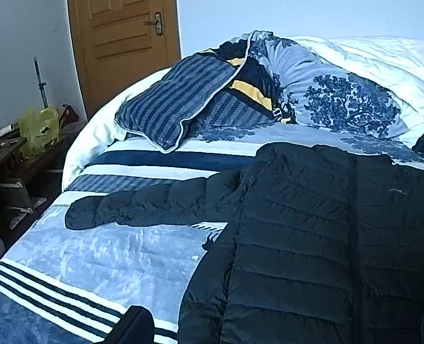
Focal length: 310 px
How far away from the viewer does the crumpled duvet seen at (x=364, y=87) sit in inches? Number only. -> 37.0
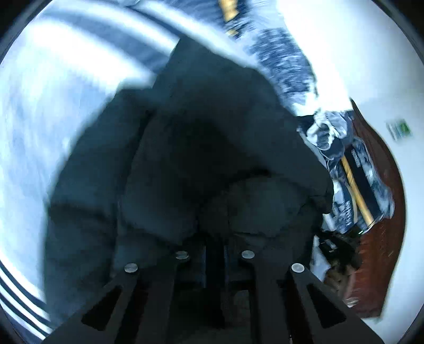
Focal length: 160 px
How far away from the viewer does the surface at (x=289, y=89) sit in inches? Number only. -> 21.8
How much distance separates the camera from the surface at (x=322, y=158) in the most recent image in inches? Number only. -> 29.6
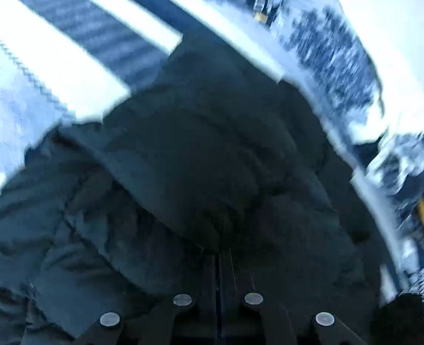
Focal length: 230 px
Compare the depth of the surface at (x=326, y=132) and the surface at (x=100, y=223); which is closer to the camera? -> surface at (x=100, y=223)
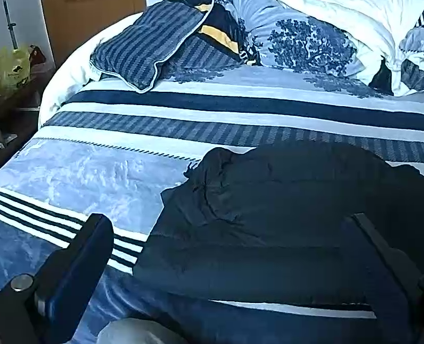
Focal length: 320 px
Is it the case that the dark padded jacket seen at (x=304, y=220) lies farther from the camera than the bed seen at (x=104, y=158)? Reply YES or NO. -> NO
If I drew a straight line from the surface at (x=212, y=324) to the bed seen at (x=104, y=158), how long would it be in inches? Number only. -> 19.8
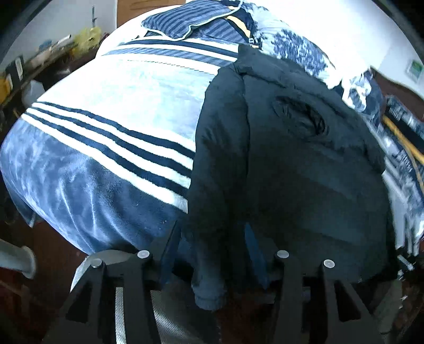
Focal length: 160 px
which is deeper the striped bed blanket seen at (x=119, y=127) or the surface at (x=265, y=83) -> surface at (x=265, y=83)
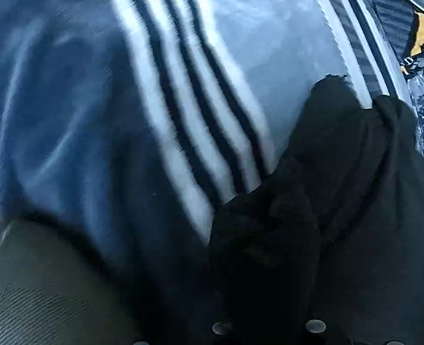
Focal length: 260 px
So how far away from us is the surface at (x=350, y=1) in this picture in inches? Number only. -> 17.7
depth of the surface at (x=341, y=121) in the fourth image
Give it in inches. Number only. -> 32.5
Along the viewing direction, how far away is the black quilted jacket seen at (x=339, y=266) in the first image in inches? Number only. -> 17.8
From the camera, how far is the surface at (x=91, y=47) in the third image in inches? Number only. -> 9.1
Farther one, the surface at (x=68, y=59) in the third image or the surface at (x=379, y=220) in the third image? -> surface at (x=379, y=220) in the third image
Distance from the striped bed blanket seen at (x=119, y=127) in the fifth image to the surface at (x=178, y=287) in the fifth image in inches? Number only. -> 8.3
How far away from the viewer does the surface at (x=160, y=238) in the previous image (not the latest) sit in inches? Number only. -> 3.4
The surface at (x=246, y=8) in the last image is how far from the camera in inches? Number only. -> 7.2
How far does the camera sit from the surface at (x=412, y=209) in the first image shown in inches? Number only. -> 22.0
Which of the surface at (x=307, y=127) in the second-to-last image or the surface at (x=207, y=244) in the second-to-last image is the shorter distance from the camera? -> surface at (x=207, y=244) in the second-to-last image
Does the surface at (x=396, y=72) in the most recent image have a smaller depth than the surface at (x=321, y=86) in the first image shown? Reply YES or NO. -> YES
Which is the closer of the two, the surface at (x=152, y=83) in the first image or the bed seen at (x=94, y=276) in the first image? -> bed seen at (x=94, y=276) in the first image
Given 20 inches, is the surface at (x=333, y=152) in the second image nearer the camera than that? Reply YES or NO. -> NO
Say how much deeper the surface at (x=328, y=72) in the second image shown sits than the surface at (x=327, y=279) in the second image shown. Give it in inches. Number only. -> 11.2
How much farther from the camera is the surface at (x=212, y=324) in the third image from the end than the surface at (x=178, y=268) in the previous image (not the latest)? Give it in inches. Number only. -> 12.1
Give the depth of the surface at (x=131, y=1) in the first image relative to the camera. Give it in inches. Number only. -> 83.9
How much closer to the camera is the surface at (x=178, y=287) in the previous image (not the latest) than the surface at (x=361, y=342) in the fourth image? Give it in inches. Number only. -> 10.8
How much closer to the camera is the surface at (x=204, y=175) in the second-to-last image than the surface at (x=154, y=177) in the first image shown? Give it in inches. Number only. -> 30.4
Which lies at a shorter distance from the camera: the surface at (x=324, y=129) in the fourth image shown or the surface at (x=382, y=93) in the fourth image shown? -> surface at (x=324, y=129) in the fourth image shown
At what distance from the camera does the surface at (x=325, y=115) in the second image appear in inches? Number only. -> 23.9
